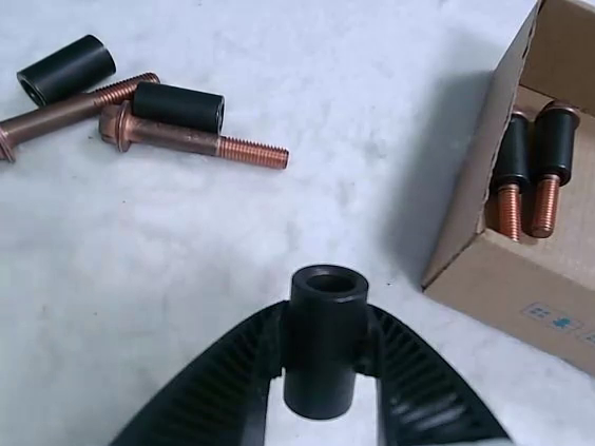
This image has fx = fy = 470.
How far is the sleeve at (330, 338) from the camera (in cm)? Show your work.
Real span ≈ 4.1 cm
Endpoints: (330, 265), (330, 419)
Span in pixels = 419 - 265 = 154 px
Distance = focal length · real span / span in pixels = 470 · 4.1 / 154 = 12.5 cm
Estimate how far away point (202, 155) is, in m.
0.205
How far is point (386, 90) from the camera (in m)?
0.247
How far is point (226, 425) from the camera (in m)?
0.086
